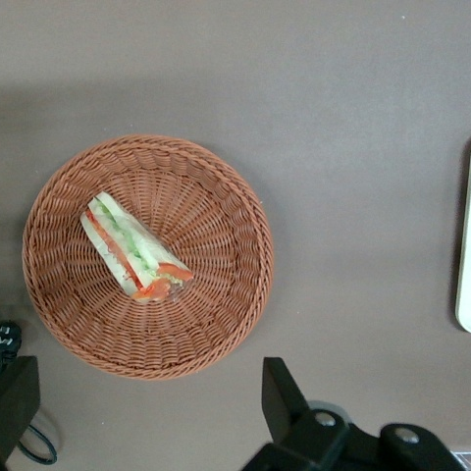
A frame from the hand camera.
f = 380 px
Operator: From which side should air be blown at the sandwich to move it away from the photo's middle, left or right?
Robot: Right.
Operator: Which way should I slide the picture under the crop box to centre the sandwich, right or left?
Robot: Right.
